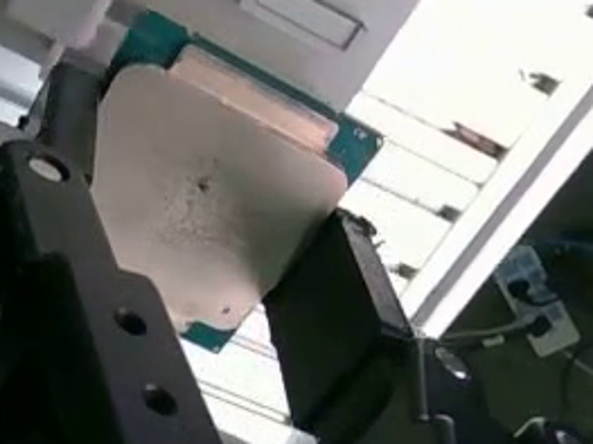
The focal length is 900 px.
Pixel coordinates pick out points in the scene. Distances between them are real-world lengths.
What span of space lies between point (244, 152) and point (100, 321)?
6.4 centimetres

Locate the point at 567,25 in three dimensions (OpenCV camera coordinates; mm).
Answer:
(124, -92, 443)

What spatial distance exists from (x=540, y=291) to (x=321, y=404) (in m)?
1.41

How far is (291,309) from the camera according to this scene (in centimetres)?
15.1

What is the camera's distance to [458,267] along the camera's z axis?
1.643 feet

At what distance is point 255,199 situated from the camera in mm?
147

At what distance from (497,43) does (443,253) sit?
116mm

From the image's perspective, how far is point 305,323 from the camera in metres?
0.15

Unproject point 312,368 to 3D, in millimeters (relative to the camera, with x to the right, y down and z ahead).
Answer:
(2, 23, 139)

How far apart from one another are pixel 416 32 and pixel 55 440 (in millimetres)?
379

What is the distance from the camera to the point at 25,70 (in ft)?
1.35

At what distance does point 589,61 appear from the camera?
452 mm

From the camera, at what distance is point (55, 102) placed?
13.0cm

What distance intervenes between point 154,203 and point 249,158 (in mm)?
17

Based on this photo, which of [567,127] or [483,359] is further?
[483,359]

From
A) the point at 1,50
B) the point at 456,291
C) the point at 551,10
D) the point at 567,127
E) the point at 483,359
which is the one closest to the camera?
the point at 1,50

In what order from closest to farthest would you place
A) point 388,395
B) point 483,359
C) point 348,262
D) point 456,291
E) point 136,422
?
point 136,422 → point 388,395 → point 348,262 → point 456,291 → point 483,359

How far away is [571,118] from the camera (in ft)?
1.53

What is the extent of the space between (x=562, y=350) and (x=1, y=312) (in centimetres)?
160.3

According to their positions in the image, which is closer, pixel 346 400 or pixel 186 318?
pixel 346 400

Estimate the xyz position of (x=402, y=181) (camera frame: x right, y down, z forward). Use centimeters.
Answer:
(5.2, -2.1, 47.1)

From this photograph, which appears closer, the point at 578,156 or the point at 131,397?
the point at 131,397

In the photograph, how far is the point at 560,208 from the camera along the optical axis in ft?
4.73
